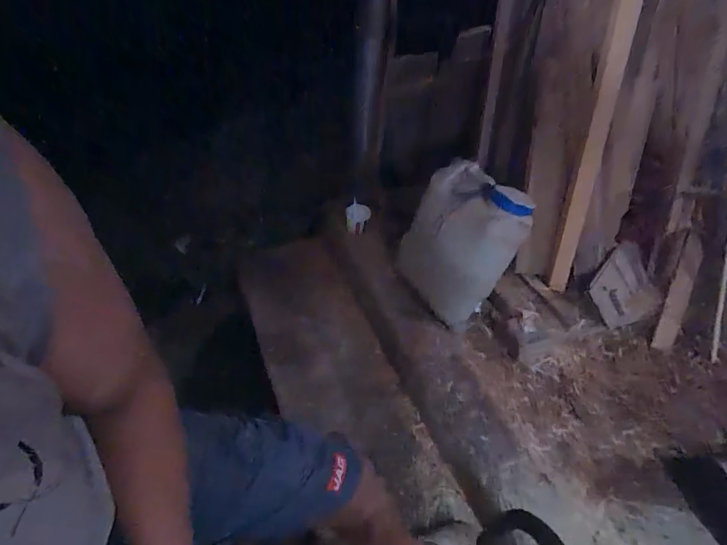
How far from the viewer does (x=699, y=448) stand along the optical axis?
40.83 inches

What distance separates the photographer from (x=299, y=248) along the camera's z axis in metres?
1.701

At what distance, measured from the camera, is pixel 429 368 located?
44.32 inches

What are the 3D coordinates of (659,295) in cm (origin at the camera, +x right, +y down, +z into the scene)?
(90.4, 6.9, 123.1)

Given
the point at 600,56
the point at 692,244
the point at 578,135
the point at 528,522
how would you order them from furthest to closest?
1. the point at 692,244
2. the point at 578,135
3. the point at 600,56
4. the point at 528,522

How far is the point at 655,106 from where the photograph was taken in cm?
111.1

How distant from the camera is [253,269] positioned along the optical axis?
1799 mm

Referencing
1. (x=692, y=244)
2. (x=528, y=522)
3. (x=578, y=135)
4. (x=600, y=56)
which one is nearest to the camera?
(x=528, y=522)

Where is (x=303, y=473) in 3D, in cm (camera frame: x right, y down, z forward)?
(-8.3, 27.9, 55.9)

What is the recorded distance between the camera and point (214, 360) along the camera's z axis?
1127mm

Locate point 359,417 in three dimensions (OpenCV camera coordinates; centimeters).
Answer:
(-1.1, 40.2, 112.1)

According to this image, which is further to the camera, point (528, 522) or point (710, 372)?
point (710, 372)

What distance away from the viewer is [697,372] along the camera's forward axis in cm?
115.0

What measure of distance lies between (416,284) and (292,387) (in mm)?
528

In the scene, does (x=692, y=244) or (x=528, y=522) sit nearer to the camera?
(x=528, y=522)

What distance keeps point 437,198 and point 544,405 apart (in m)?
0.641

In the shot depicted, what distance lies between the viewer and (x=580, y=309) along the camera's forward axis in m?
1.225

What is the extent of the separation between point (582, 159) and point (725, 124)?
37.3 cm

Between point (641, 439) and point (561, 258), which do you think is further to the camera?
point (561, 258)

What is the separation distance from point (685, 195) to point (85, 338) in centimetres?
146.1

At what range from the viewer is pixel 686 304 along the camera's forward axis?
3.972ft

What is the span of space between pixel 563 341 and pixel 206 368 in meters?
1.012

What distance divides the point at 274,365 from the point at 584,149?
1069mm
